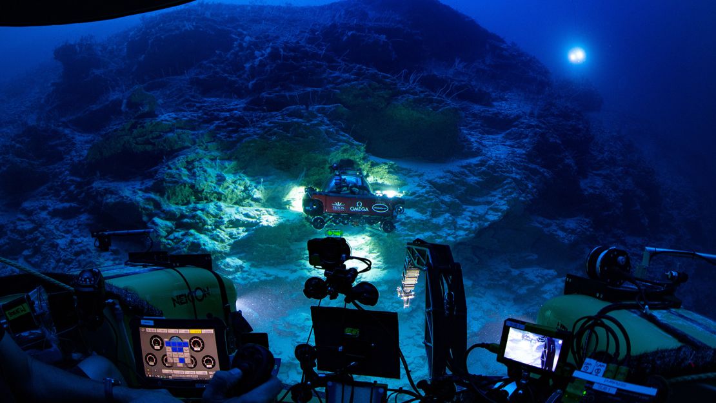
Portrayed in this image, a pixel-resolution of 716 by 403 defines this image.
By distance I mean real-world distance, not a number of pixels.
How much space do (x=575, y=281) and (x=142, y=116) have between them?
26.2 m

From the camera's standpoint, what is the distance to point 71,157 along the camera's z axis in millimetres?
22516

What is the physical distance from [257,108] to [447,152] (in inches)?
542

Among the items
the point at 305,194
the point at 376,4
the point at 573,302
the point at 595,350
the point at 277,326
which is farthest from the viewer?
the point at 376,4

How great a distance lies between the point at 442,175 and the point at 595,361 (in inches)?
841

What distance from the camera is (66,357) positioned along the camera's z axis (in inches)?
112

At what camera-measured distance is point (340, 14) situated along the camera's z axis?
3759 cm

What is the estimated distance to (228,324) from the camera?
4980 mm

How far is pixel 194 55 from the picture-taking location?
2939 cm

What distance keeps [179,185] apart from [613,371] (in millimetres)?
20179

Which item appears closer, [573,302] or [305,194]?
[573,302]

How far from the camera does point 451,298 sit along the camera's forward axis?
418 centimetres

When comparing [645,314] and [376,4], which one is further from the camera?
[376,4]

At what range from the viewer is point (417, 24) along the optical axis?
37094mm

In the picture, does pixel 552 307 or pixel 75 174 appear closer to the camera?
pixel 552 307

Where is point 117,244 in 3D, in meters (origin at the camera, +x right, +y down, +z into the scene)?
(-12.56, 2.24, 17.77)

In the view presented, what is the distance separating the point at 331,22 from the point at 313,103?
15.1m

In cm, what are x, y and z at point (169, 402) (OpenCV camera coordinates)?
(-60, 64, 109)

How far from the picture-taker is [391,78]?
24.2 metres

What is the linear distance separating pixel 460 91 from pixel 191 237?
24107 mm

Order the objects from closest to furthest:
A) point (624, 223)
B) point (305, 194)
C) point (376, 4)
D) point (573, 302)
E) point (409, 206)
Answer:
1. point (573, 302)
2. point (305, 194)
3. point (409, 206)
4. point (624, 223)
5. point (376, 4)

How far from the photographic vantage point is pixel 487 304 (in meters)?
20.3

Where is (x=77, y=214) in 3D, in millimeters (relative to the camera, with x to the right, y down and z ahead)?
(-15954, 751, 19359)
